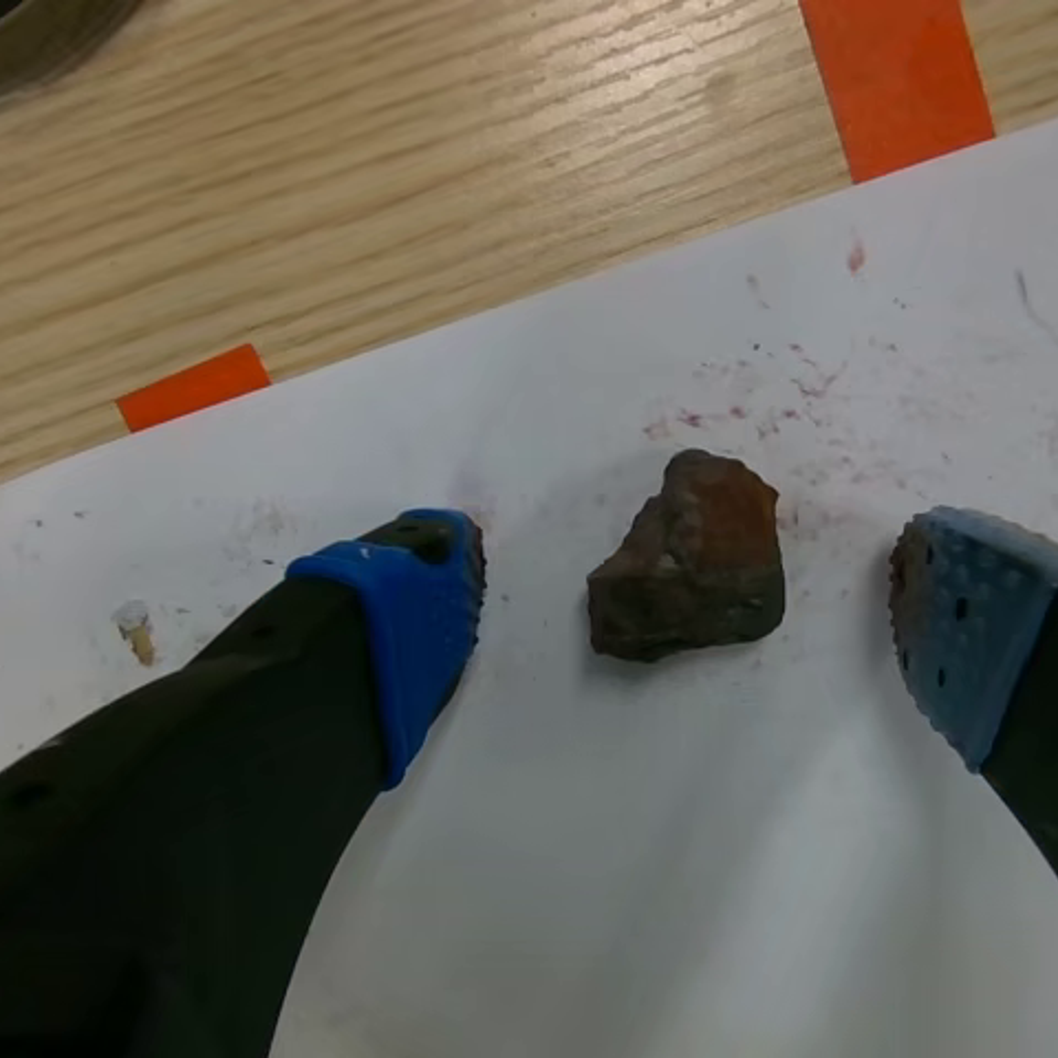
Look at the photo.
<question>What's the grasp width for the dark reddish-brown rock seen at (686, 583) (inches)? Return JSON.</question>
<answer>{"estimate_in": 0.9}</answer>
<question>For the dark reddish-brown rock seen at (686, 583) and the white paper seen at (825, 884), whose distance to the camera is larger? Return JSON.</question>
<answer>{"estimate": "white paper"}</answer>
